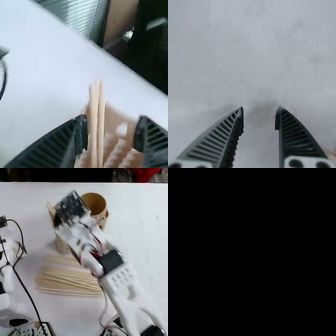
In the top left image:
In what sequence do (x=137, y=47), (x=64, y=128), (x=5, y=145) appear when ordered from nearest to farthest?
(x=64, y=128)
(x=5, y=145)
(x=137, y=47)

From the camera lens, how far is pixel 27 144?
0.37 m

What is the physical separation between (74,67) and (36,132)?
0.535ft

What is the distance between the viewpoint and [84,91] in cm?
46.0

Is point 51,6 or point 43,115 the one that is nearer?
point 43,115

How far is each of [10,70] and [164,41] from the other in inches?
17.67

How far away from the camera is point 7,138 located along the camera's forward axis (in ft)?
1.22

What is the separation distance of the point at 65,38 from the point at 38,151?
0.47m

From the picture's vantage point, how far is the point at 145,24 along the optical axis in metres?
0.68

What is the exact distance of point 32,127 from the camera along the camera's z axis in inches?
15.50

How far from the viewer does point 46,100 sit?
432 millimetres

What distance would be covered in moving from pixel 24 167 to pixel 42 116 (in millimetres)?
322

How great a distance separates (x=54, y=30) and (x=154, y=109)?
0.937 feet

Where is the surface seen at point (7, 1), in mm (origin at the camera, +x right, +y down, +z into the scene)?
(-187, -203, 596)

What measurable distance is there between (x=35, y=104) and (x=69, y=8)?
2.235 feet

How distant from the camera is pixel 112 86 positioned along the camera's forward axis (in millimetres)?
481

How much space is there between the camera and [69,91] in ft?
1.49

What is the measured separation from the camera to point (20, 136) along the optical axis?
378mm

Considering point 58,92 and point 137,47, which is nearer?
point 58,92

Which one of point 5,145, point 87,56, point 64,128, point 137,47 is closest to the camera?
point 64,128

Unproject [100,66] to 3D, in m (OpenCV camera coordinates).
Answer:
(0.036, -0.037, 0.513)

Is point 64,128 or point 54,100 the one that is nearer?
point 64,128

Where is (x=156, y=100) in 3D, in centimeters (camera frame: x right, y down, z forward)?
(14.4, 3.2, 47.8)
